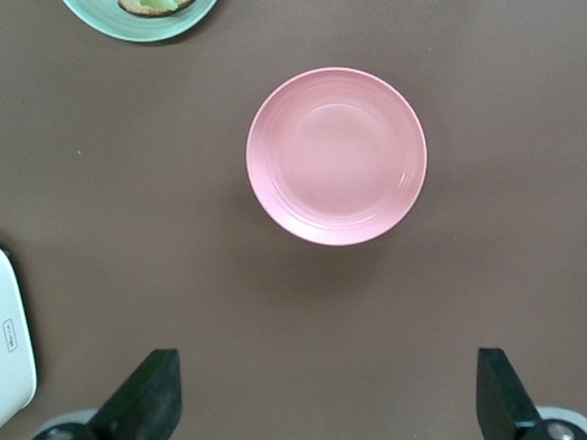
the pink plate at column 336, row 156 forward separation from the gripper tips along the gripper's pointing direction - 0.416 m.
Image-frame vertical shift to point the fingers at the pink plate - Up.
